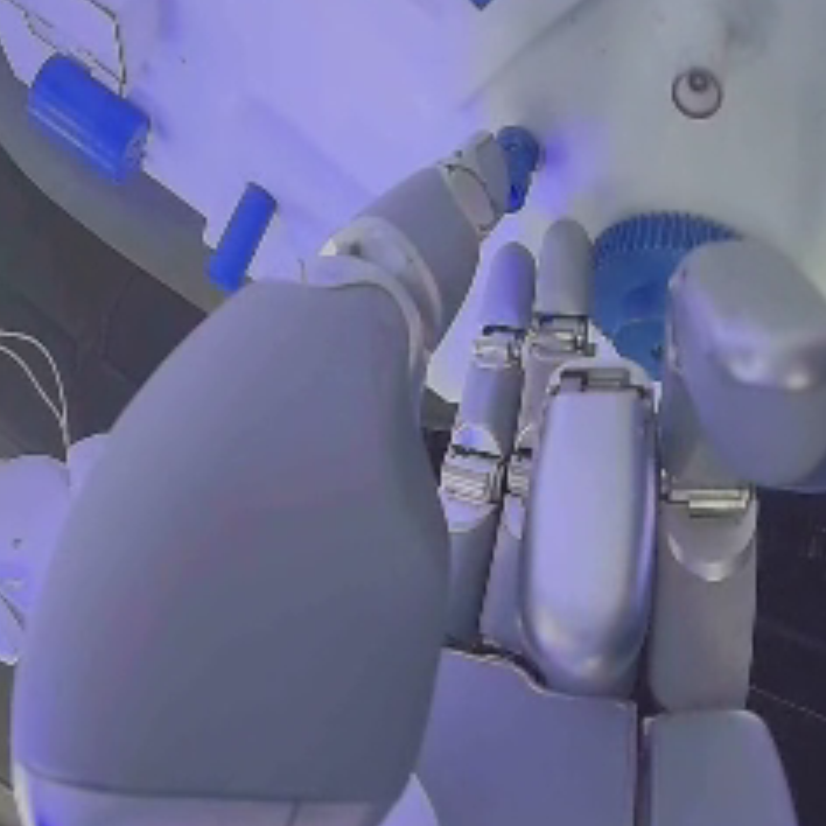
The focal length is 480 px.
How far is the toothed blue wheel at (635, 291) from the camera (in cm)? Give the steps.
Real size ≈ 3.5 cm
Edges: (610, 336), (680, 215)
Apparent size = √((680 − 610)² + (336 − 215)²) = 140 px
Distance = focal length × real size ÷ apparent size = 480 × 3.5 ÷ 140 = 12.0 cm
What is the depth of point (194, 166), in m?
0.243
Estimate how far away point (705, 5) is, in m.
0.065
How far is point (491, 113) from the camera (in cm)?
11.5
